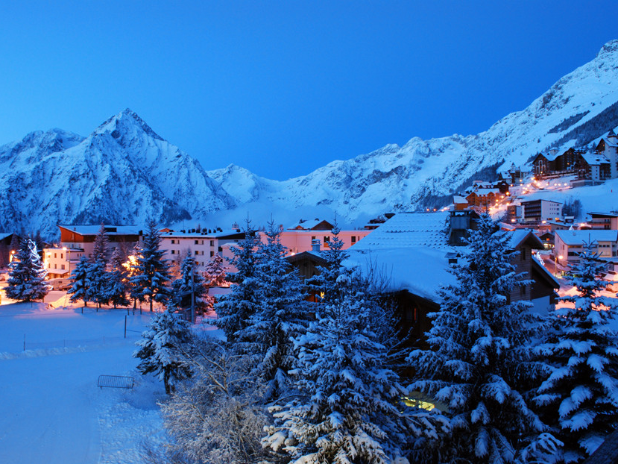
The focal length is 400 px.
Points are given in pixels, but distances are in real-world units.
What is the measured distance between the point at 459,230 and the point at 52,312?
1508 inches

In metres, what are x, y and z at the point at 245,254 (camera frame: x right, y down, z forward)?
(-2.91, 1.02, 18.14)

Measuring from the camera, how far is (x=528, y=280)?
437 inches

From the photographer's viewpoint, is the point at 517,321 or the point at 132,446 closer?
the point at 517,321

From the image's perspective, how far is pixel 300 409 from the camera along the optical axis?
7.61m

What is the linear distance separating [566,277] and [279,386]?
1014 centimetres

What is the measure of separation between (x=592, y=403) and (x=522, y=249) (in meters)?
12.1

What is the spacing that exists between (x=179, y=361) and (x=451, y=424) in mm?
12080

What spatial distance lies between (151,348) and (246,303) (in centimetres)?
818

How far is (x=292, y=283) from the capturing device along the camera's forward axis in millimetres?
15943

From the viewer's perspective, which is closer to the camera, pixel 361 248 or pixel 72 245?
pixel 361 248

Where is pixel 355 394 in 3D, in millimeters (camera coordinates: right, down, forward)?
(857, 2985, 7280)

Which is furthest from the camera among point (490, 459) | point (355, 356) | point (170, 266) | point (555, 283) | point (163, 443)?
point (170, 266)

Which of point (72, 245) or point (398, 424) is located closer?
point (398, 424)

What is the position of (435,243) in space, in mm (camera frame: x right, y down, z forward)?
(8262, 770, 26068)

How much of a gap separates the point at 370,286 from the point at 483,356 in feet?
25.0

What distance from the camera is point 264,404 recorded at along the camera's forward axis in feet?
40.2

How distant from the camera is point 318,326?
8308mm

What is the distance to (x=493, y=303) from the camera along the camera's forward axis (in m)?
10.6

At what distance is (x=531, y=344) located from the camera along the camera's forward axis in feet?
38.6

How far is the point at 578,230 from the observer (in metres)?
73.2

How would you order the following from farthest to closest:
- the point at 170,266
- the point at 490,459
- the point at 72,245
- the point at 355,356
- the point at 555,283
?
the point at 72,245 > the point at 170,266 > the point at 555,283 > the point at 490,459 > the point at 355,356

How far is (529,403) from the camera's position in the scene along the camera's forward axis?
10.9 meters
